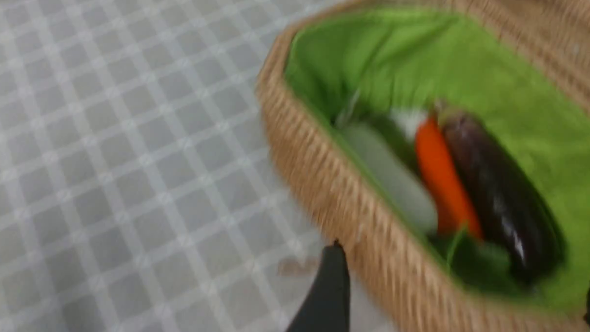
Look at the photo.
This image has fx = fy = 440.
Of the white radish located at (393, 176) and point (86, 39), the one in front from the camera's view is the white radish located at (393, 176).
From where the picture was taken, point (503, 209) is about 323 mm away.
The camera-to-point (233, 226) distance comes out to 395 mm.
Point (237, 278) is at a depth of 373 mm.
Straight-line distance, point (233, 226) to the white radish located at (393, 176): 147 mm.
